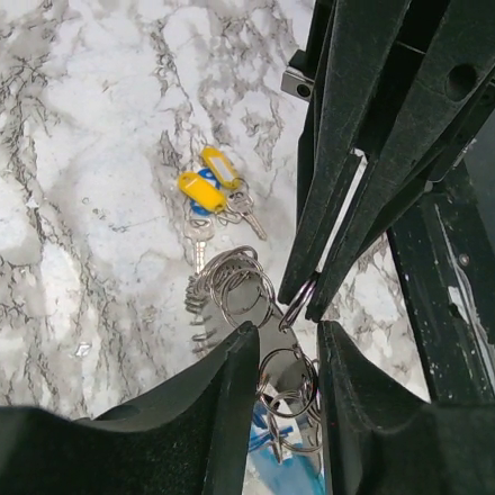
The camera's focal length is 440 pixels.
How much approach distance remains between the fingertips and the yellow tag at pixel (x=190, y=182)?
22.9 cm.
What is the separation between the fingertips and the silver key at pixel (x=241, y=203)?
26.8 cm.
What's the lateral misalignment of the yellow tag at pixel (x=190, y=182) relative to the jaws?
Left 9.4 cm.
